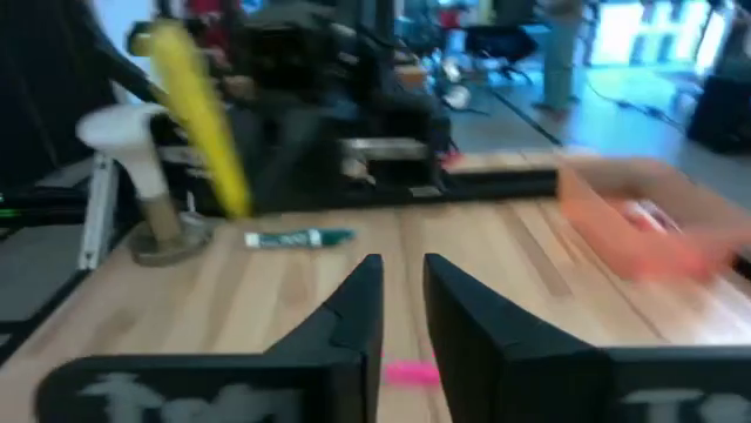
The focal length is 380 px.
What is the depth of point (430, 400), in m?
0.29
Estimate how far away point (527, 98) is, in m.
3.87
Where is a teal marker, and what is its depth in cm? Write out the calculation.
Location: (309, 239)
Endpoints: (245, 239), (353, 237)
Span in pixels = √((353 − 245)² + (239 − 237)²) = 108 px
Real span ≈ 13.4 cm
Depth = focal length × real span ÷ span in pixels = 380 × 13.4 ÷ 108 = 47.1 cm
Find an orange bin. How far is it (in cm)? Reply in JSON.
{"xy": [692, 253], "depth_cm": 37.6}
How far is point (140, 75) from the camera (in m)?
0.45
